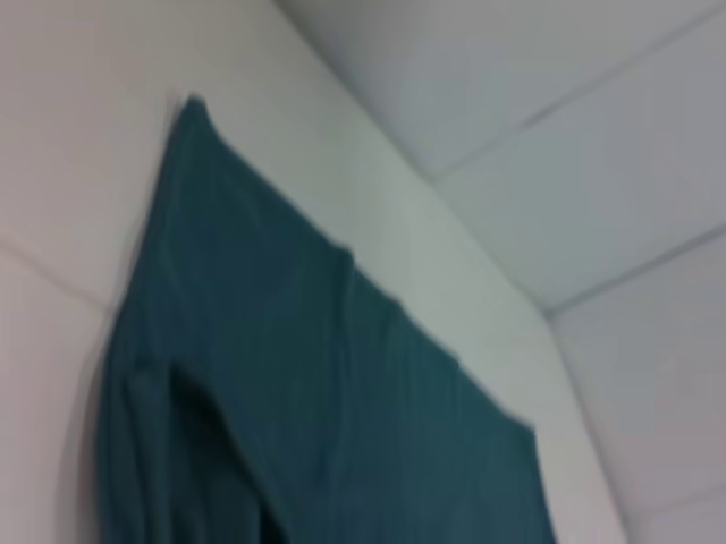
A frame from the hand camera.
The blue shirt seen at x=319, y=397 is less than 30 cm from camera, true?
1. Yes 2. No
2
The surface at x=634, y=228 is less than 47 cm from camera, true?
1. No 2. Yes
1
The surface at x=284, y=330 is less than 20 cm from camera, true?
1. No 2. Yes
1
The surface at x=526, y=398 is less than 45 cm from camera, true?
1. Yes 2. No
2
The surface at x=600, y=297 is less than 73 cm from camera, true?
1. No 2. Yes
1
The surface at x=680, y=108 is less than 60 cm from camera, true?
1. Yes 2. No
2
